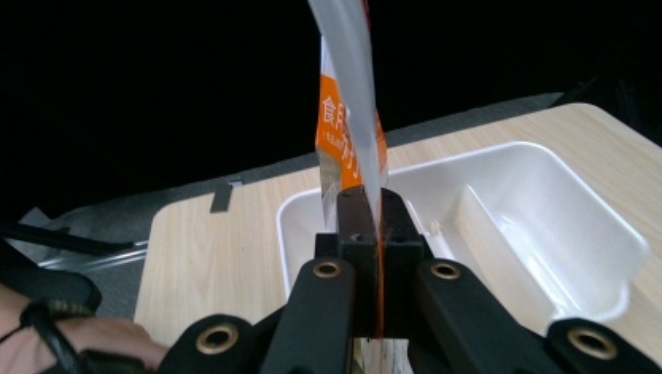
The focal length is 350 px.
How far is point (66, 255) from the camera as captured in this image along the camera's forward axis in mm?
1261

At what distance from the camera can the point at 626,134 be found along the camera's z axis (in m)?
0.418

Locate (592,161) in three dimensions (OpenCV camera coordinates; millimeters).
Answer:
(300, -29, 394)

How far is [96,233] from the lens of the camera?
1317mm

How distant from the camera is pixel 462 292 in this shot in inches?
2.50

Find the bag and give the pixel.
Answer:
[352,123]

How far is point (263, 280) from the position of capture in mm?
343

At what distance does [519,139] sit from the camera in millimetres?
438

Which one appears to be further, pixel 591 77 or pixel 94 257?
pixel 94 257

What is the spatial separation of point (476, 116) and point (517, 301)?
3.304 feet

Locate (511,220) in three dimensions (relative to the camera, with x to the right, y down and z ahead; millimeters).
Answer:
(181, 34, 346)

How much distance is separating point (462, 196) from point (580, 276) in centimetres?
11.1

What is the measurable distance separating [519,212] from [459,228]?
0.059m

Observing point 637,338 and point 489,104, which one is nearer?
point 637,338

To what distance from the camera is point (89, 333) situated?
0.639 ft

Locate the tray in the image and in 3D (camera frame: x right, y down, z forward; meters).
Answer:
[551, 212], at (0.192, 0.022, 0.299)

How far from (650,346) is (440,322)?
0.311 m

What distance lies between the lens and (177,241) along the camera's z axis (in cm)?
39.3

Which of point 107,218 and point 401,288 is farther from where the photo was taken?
point 107,218
